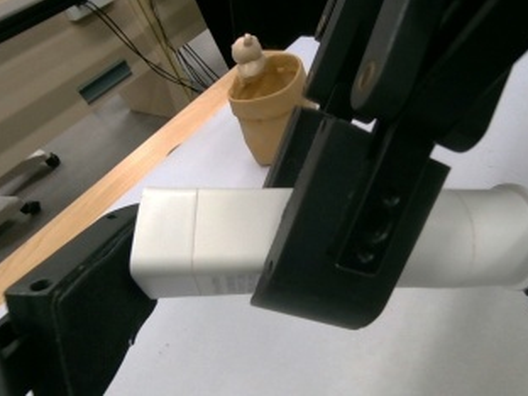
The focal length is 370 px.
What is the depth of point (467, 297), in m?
0.217
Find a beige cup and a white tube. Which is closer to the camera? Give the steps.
Beige cup: pixel (261, 109), depth ≈ 29.6 cm
White tube: pixel (207, 231), depth ≈ 7.3 cm
Comparison: 7.3 < 29.6
Closer to the camera: white tube
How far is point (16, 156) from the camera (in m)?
1.177
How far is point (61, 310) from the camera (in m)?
0.053
